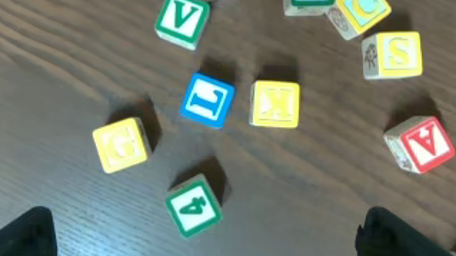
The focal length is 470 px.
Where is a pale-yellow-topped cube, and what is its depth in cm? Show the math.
Position in the image: (275, 93)
Edge pixels: (253, 103), (300, 105)
Span in the image = sqrt((300 - 253)**2 + (105 - 103)**2) = 47 px
Real span ~ 3.2 cm
Distance = focal length * real span / span in the image = 470 * 3.2 / 47 = 32.0 cm
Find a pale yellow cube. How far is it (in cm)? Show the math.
Position in the image: (392, 49)
Edge pixels: (364, 57), (421, 53)
Span in the image = sqrt((421 - 364)**2 + (57 - 53)**2) = 57 px
Real span ~ 3.7 cm
Distance = focal length * real span / span in the image = 470 * 3.7 / 57 = 30.5 cm
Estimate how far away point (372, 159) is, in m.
0.34
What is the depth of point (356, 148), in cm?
33.9
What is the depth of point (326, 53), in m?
0.35
